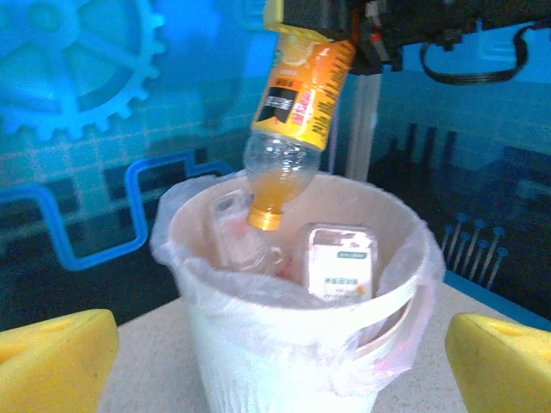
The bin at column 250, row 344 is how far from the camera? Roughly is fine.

about 253 millimetres

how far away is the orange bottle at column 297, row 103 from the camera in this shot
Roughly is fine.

about 259 millimetres

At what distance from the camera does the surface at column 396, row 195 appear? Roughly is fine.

about 816 millimetres

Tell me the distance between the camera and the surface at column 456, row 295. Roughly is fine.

about 678 millimetres

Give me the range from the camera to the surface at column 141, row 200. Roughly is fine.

about 549 millimetres

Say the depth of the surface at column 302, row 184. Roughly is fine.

about 283 millimetres

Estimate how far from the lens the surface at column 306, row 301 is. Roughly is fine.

about 250 millimetres

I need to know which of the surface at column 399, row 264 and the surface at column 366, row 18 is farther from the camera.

the surface at column 399, row 264

